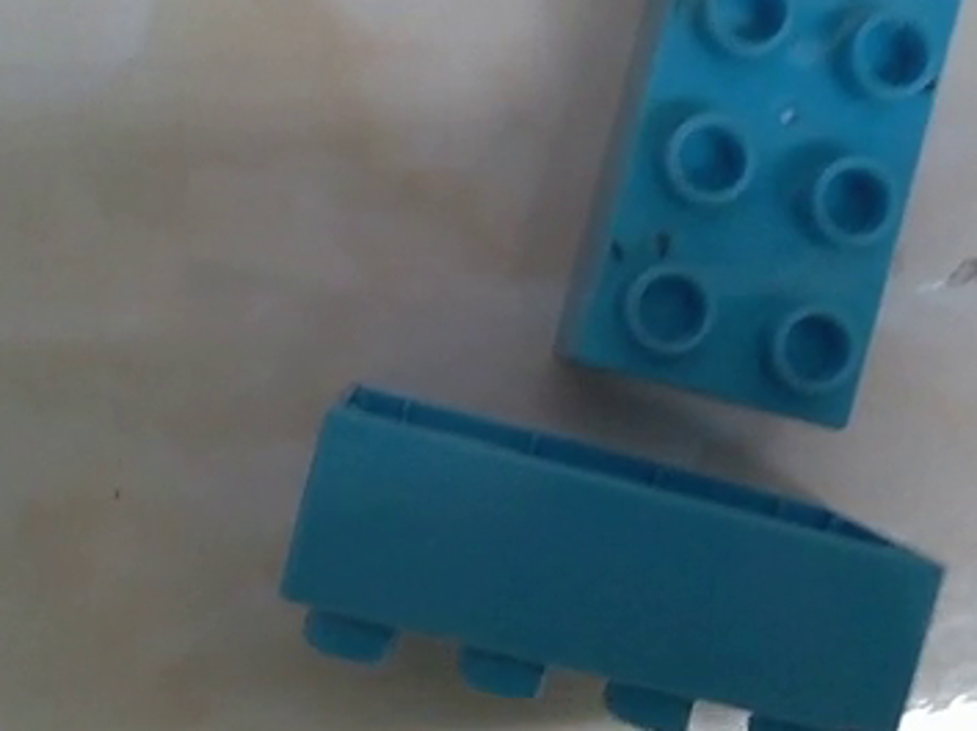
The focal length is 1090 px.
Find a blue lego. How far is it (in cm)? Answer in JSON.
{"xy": [534, 550], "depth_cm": 10.3}
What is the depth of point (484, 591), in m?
0.103
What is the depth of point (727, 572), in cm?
10.5
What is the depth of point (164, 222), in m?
0.130
